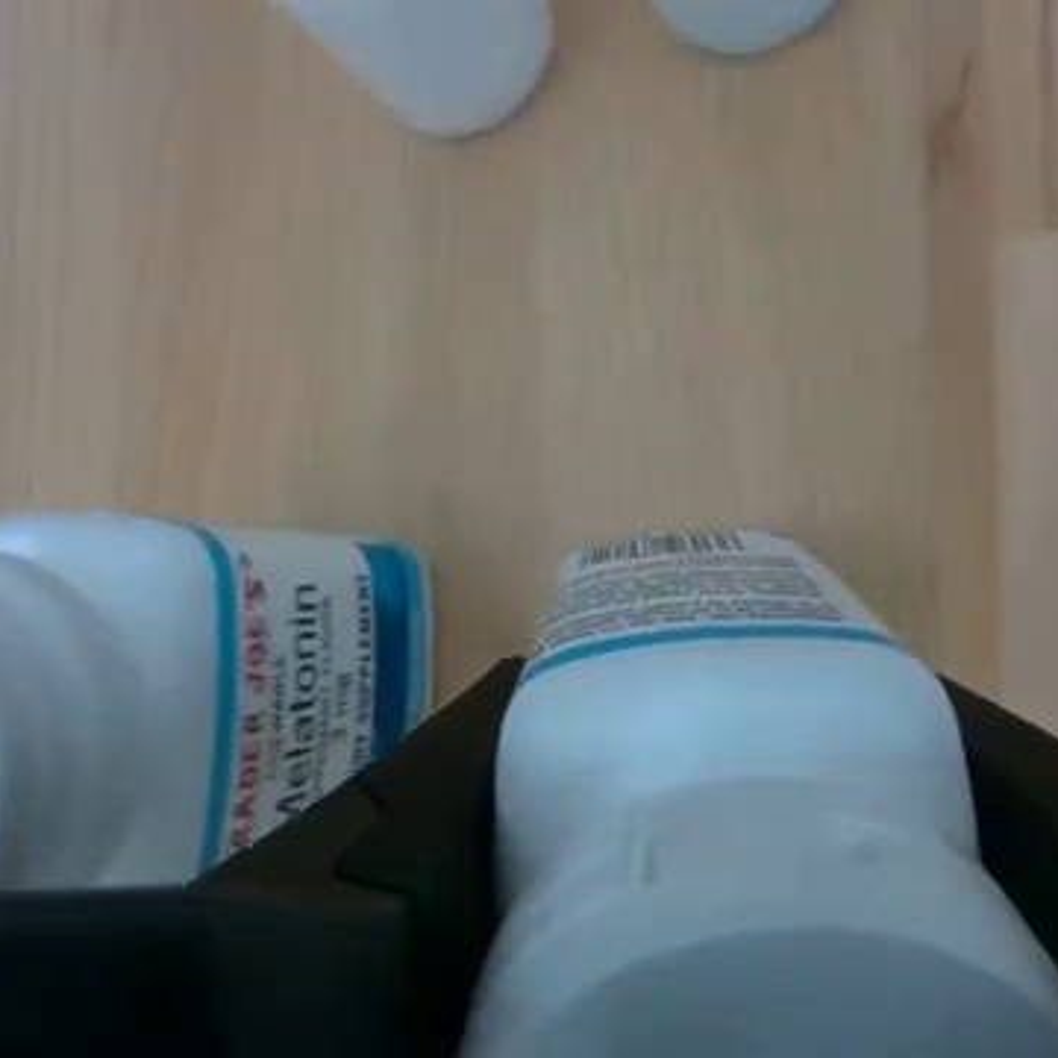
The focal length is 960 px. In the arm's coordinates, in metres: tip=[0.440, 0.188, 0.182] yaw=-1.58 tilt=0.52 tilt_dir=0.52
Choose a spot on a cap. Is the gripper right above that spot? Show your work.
Cap: pixel (783, 956)
Going straight down, the gripper lands at: (702, 705)
Gap right in the picture: about 0.015 m
Gap up in the picture: about -0.011 m
Picture right, in the arm's axes = (cos(yaw), sin(yaw)) = (cos(-1.58), sin(-1.58)) = (-0.009, -1.000)
Picture up, in the arm's axes = (-sin(yaw), cos(yaw)) = (1.000, -0.009)
Move = gap right * picture right + gap up * picture up = 0.015 * (-0.009, -1.000) + (-0.011) * (1.000, -0.009) = (-0.011, -0.015) m
Target = tip + move = (0.440, 0.188) + (-0.011, -0.015) = (0.429, 0.173) m
Distance to move = sqrt((-0.011)^2 + (-0.015)^2) = 0.019 m
Lined up (within 0.02 m)? 0.019 < 0.02, so yes
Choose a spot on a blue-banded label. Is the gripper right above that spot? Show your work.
Blue-banded label: pixel (692, 598)
Going straight down, the gripper lands at: (702, 705)
Gap right in the picture: about 0.003 m
Gap up in the picture: about 0.011 m
Picture right, in the arm's axes = (cos(yaw), sin(yaw)) = (cos(-1.58), sin(-1.58)) = (-0.009, -1.000)
Picture up, in the arm's axes = (-sin(yaw), cos(yaw)) = (1.000, -0.009)
Move = gap right * picture right + gap up * picture up = 0.003 * (-0.009, -1.000) + 0.011 * (1.000, -0.009) = (0.011, -0.003) m
Target = tip + move = (0.440, 0.188) + (0.011, -0.003) = (0.451, 0.185) m
Distance to move = sqrt(0.011^2 + (-0.003)^2) = 0.011 m
Lined up (within 0.02 m)? 0.011 < 0.02, so yes
